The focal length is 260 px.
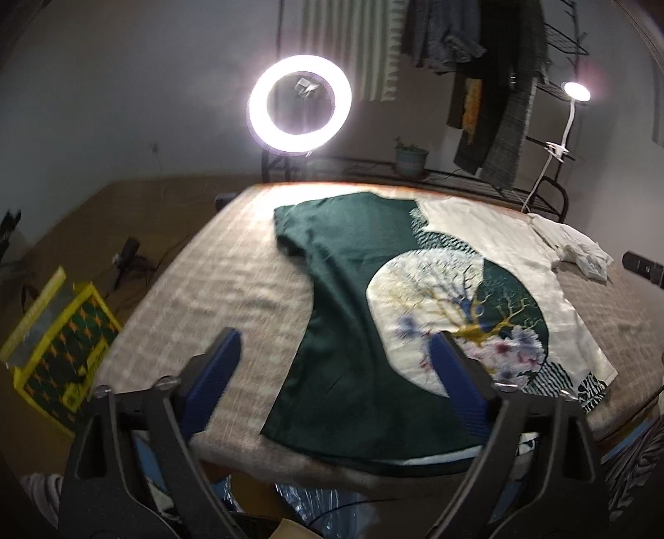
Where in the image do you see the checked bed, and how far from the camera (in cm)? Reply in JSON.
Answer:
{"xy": [233, 282], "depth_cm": 36.2}

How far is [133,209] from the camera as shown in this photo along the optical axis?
1219 millimetres

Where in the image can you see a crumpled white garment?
(581, 249)

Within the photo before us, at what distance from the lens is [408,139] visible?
1.393 meters

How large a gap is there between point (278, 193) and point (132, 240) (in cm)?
63.7

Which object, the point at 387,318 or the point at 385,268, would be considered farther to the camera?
the point at 385,268

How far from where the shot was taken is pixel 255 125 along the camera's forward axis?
504 mm

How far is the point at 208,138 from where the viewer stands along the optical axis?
1373 millimetres

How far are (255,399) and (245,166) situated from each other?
1.553 metres

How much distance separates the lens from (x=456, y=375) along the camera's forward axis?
3.06 inches

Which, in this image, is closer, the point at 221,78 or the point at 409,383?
the point at 409,383

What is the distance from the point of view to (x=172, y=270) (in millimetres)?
383

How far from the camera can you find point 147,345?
0.857 feet

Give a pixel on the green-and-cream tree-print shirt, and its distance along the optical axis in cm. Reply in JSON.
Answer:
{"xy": [374, 299], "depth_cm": 33.2}

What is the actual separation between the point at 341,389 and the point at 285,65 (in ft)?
2.036

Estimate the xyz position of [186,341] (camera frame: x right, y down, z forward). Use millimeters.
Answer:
(-184, 98, 275)

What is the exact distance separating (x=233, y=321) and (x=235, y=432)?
14.6cm

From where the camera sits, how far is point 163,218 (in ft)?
3.654

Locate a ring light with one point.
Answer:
(300, 104)

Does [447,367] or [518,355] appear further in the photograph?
[518,355]

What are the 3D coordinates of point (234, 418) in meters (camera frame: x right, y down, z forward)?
(-0.096, 0.151, 0.203)
